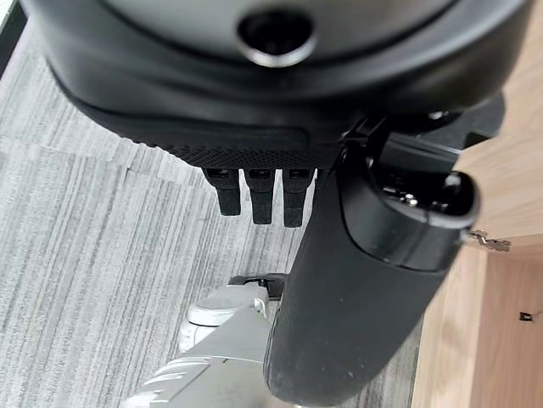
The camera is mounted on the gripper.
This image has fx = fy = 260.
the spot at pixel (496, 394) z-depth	0.589 m
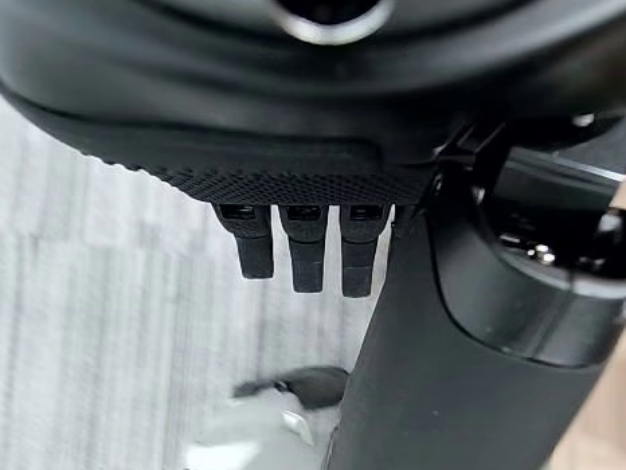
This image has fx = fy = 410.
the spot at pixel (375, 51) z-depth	0.049 m
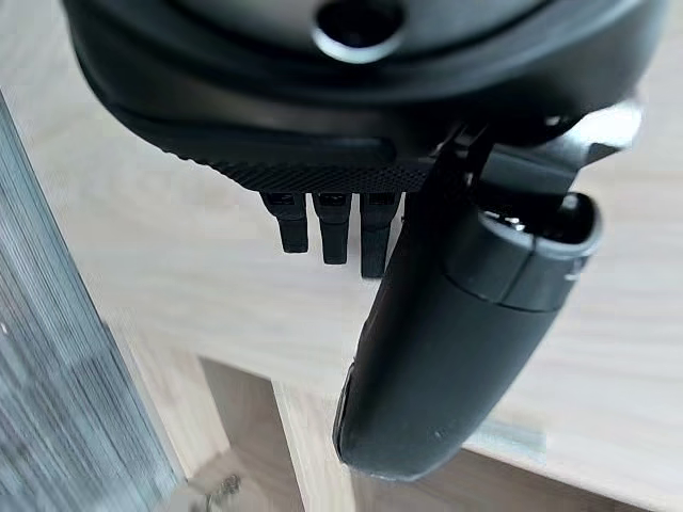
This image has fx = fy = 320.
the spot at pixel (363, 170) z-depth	0.080 m
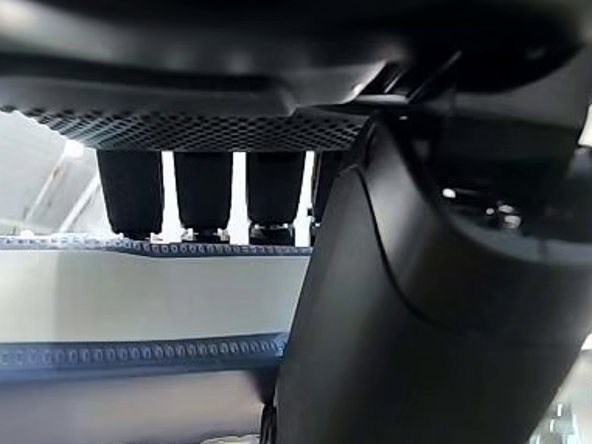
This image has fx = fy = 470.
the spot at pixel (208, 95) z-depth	0.061 m
